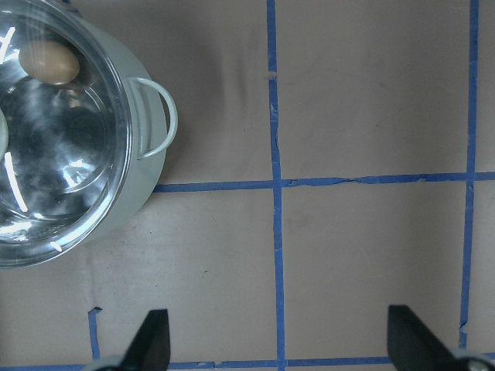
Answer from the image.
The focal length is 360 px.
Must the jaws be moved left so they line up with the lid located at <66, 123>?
Yep.

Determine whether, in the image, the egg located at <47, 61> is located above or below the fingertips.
Above.

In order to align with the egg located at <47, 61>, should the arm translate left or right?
left

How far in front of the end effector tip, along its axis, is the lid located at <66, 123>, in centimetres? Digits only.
24.9

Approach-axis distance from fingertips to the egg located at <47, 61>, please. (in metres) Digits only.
0.219

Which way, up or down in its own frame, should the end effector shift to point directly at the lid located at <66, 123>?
up

